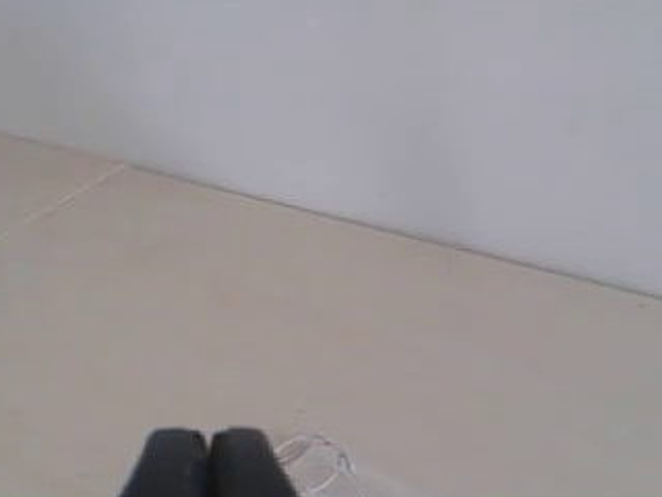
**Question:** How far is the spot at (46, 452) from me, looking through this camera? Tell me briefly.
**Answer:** 71.4 cm from the camera.

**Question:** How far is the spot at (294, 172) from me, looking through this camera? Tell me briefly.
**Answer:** 97.7 cm from the camera.

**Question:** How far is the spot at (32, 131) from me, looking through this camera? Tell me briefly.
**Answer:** 124.5 cm from the camera.

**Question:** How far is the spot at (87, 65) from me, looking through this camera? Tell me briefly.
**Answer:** 109.8 cm from the camera.

